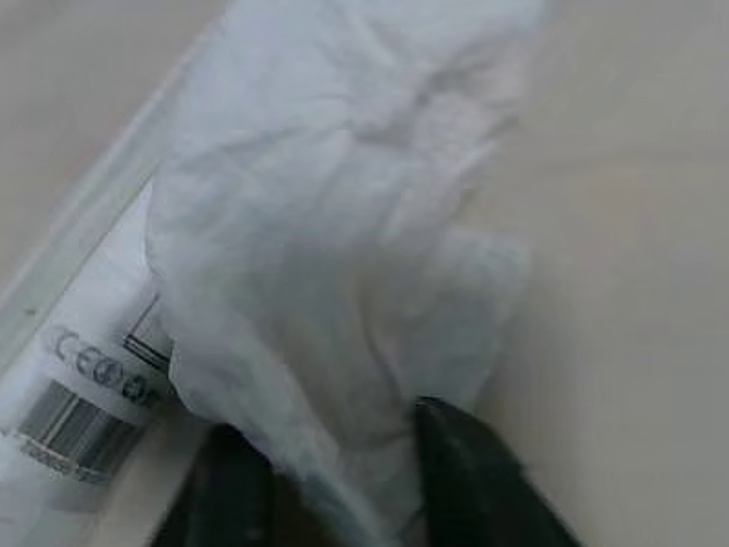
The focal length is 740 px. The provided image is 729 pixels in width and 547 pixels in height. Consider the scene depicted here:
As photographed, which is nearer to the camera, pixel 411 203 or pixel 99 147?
pixel 411 203

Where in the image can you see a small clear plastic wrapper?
(55, 397)

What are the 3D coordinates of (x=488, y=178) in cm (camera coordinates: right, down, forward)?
(1.7, -1.3, 10.8)

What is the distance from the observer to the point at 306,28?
0.344 ft

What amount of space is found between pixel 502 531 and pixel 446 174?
0.051 m

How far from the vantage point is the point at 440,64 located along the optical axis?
108 mm

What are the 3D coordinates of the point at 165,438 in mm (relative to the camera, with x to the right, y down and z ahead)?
(-28, 23, 99)

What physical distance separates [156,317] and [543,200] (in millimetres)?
57

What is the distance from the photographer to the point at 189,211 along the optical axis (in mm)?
94

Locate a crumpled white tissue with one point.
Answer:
[339,225]

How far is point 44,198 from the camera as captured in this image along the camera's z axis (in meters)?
0.122

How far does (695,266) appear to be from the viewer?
0.108 metres

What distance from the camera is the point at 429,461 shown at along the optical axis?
9.1cm

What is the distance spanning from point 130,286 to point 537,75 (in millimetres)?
66

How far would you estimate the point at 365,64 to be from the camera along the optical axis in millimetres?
104

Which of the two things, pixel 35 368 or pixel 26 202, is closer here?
pixel 35 368

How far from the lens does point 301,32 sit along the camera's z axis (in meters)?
0.105

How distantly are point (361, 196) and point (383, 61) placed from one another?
0.020m
